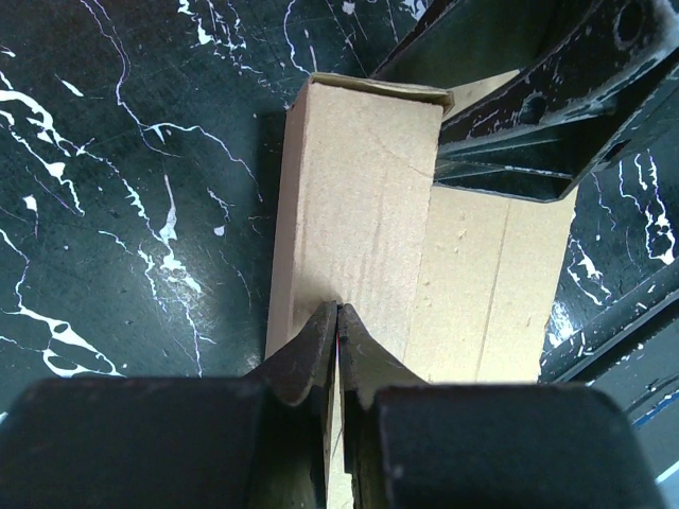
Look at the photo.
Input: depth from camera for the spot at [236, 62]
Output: Its depth is about 8.2 in.
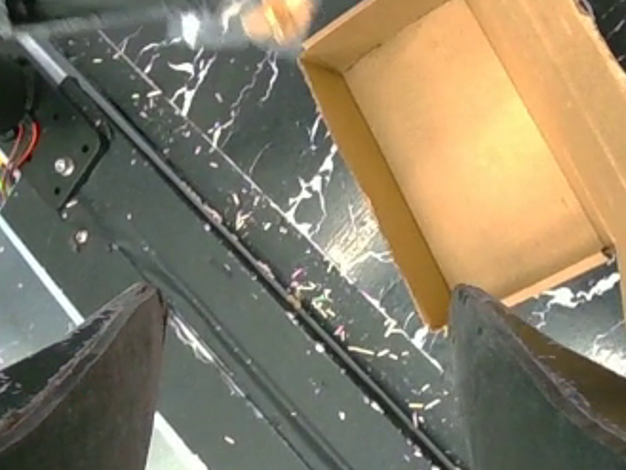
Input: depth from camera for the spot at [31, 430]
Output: Its depth is about 3.2 in.
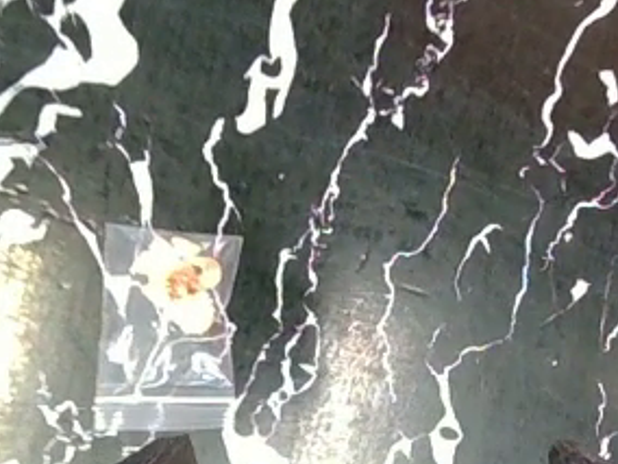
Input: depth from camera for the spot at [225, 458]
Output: Its depth is about 10.5 in.
